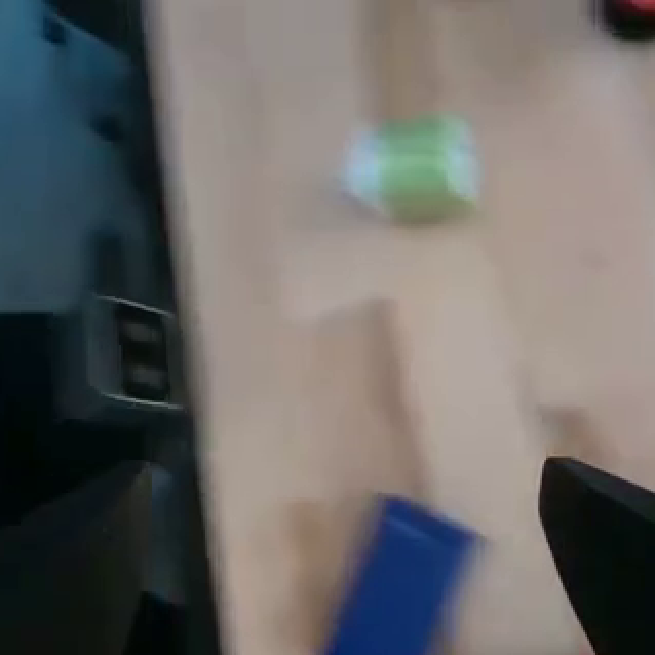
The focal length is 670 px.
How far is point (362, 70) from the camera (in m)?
0.277
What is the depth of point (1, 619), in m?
0.061
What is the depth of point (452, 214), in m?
0.246
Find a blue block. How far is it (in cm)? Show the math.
Location: (417, 553)
Opposite edges: (351, 583), (443, 619)
Apparent size = √((443 - 351)² + (619 - 583)²) = 99 px
Physical size ≈ 3.3 cm
Depth = focal length · physical size / apparent size = 670 · 3.3 / 99 = 22.3 cm
